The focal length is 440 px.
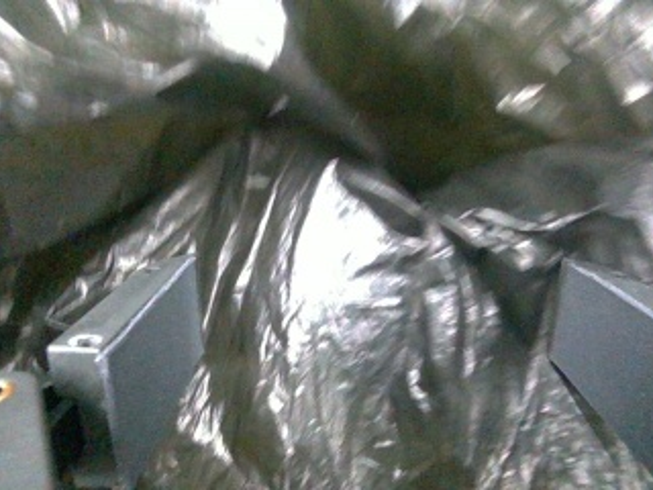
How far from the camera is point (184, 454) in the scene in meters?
0.23

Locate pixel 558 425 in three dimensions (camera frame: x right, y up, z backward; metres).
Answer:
(0.126, -0.098, -0.237)

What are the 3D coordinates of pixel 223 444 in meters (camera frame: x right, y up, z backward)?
(-0.055, -0.107, -0.236)

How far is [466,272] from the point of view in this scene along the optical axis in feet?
0.85

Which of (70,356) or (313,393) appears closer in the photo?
(70,356)

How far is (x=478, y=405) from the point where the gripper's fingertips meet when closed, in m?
0.17

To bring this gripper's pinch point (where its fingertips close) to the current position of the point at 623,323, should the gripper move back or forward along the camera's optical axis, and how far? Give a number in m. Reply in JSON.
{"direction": "back", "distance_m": 0.035}

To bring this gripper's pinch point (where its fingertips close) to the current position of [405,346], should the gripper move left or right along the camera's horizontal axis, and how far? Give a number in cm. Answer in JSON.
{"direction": "right", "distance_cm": 3.5}

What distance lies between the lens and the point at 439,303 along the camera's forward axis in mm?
254

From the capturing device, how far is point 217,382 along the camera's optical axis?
24.6cm

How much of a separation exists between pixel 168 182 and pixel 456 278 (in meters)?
0.18

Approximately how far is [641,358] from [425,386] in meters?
0.18

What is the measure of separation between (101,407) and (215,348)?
190 millimetres

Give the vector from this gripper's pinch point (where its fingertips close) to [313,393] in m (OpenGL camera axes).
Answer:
(-0.017, -0.073, -0.131)

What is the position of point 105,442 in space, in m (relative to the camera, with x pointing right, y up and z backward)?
(-0.034, -0.030, -0.067)

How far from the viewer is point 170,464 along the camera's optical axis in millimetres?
232

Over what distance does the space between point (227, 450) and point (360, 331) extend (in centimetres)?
9.5

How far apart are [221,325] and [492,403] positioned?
0.16 meters

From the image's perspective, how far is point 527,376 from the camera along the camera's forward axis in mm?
245

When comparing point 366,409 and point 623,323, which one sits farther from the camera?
point 366,409

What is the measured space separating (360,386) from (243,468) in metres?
0.07

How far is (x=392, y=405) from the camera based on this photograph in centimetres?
24.4

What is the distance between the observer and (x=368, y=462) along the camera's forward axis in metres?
0.23

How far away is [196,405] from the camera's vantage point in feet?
0.79

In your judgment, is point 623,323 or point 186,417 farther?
point 186,417
